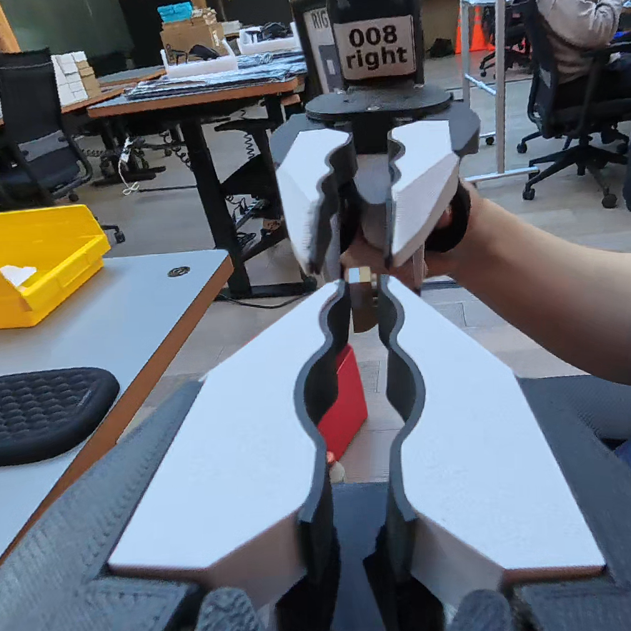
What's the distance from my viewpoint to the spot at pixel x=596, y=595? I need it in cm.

About 5.7 cm from the camera.

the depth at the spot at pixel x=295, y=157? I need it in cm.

21.1 cm, roughly.

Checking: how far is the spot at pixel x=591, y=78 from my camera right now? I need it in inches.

Estimated at 81.8 in.

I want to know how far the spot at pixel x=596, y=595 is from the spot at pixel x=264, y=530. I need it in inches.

1.7 in

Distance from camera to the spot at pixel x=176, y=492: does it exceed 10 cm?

no

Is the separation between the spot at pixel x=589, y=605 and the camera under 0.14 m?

yes

